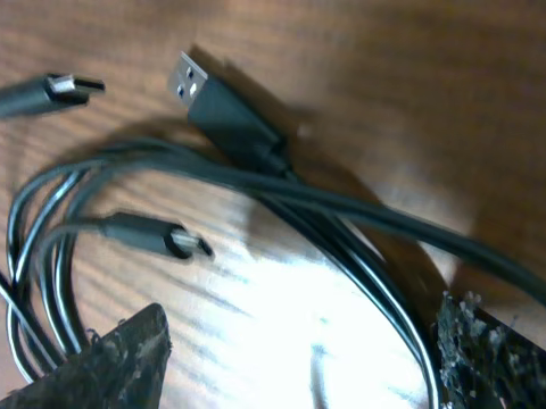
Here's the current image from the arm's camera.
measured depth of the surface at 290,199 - 103 mm
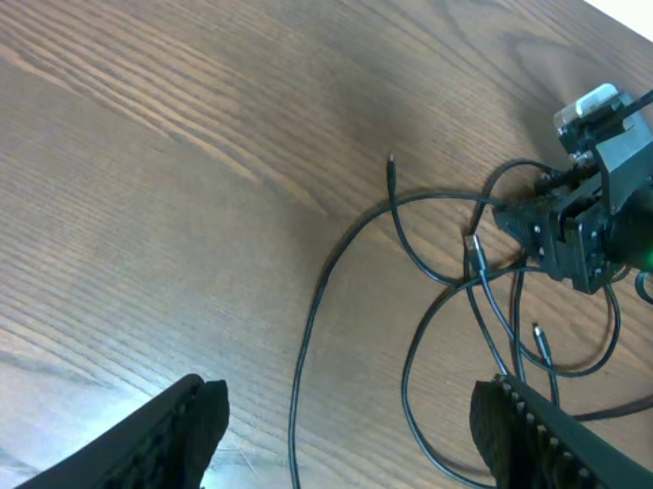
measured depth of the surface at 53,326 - 317 mm
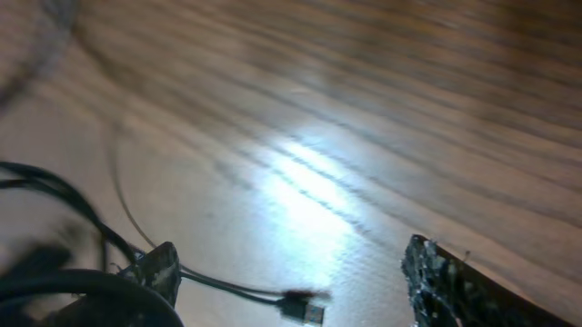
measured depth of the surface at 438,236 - 153 mm
